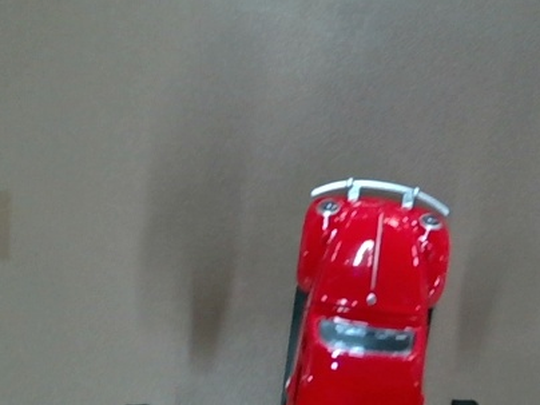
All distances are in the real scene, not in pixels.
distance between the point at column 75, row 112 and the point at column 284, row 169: 6.9 centimeters
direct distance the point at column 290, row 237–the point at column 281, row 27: 6.7 centimeters
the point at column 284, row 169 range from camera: 16.7 centimeters
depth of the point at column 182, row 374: 17.4 centimeters
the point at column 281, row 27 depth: 16.6 centimeters
